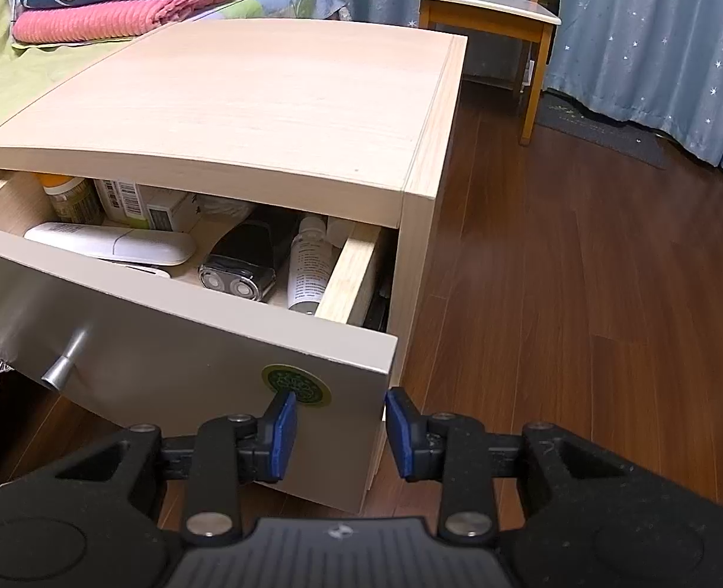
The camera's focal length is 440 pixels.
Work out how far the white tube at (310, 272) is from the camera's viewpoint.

~11.7in

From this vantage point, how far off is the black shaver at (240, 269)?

~11.5in

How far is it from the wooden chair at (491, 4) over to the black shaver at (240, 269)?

~40.1in

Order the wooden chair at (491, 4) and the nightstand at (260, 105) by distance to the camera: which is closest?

the nightstand

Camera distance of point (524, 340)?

~28.5in

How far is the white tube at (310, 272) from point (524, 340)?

~21.2in

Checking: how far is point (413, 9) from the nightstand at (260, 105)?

~55.1in

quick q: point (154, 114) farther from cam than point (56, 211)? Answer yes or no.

no

